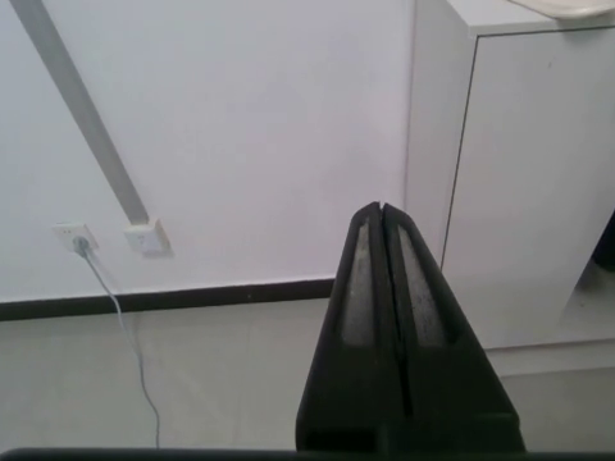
Measure the straight-line distance from the spot at pixel column 77, row 343 to the spot at pixel column 26, row 357.
(A) 0.192 meters (B) 0.104 meters
(B)
in the picture how much farther away the spot at pixel column 109, row 389 is than the spot at pixel column 527, row 416
(A) 0.130 meters (B) 0.198 meters
(A)
In three-dimensional space, how far apart are the spot at pixel column 527, row 416 and the spot at pixel column 109, row 389?
(A) 2.489 meters (B) 4.345 meters (C) 1.425 meters (D) 0.816 meters
(D)
What is the true 3D distance from the spot at pixel column 551, row 19 to the spot at pixel column 53, row 323?
(A) 1.539 meters (B) 1.080 meters
(B)
Report the depth value at the spot at pixel column 123, row 226.
(A) 0.355 meters (B) 1.220 meters (C) 0.536 meters (D) 0.808 meters
(D)
